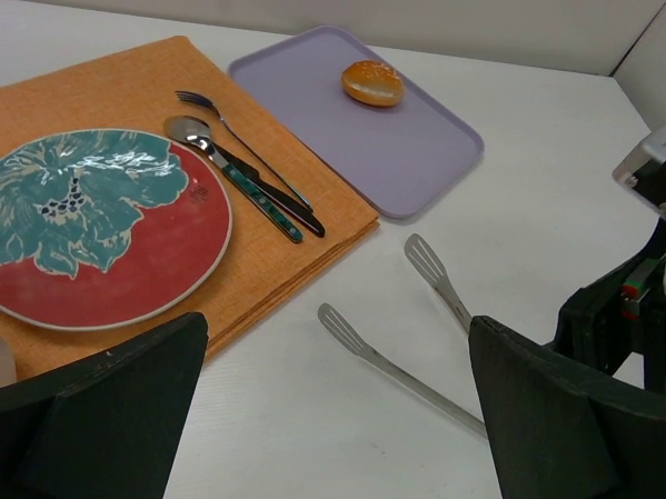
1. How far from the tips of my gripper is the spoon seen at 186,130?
About 39.9 centimetres.
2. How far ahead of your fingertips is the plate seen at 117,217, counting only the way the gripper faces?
About 20.5 centimetres.
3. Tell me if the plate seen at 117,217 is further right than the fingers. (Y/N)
N.
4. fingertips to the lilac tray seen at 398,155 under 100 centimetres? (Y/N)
Y.
